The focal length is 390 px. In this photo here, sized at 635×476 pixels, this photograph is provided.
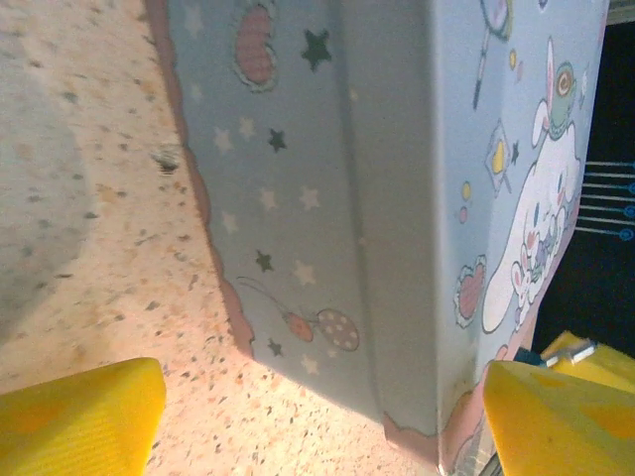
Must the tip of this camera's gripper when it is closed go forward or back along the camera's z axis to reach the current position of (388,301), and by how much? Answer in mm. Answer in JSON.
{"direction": "back", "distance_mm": 18}

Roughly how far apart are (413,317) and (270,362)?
2.47 inches

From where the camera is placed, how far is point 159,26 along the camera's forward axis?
0.092m

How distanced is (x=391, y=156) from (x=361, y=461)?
0.696 ft

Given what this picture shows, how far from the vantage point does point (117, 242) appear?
0.097m

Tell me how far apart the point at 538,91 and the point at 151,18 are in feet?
0.317

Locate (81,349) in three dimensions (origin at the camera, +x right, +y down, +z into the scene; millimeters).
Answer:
(-58, 28, 94)

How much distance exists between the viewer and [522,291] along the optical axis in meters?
0.119

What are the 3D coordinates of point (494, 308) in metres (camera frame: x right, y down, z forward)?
(0.045, 0.018, 0.097)

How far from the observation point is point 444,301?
0.069 m

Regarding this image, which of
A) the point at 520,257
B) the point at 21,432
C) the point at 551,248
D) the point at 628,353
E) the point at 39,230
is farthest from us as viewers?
the point at 628,353

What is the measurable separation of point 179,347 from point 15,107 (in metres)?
0.073

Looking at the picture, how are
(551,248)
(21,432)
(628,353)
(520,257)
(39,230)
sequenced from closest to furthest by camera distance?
(21,432)
(39,230)
(520,257)
(551,248)
(628,353)

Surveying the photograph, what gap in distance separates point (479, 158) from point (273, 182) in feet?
0.138

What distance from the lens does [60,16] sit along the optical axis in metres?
0.081

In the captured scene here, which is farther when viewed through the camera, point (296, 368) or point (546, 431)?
point (296, 368)

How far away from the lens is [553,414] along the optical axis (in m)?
0.067

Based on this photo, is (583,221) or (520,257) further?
(583,221)

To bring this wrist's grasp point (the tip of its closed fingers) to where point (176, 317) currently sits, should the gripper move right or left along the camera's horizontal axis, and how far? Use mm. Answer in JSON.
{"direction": "left", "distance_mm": 43}

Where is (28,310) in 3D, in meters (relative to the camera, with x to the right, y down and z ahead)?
(-0.064, 0.016, 0.084)

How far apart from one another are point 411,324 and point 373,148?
0.112 ft

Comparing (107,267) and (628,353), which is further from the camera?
(628,353)

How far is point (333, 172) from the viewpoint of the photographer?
2.81 inches

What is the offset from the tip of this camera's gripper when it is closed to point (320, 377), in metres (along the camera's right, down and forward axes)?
(0.000, 0.003, 0.010)

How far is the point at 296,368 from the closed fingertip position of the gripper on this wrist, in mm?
19

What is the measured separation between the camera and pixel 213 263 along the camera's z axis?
4.74 inches

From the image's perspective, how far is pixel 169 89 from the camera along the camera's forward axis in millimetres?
100
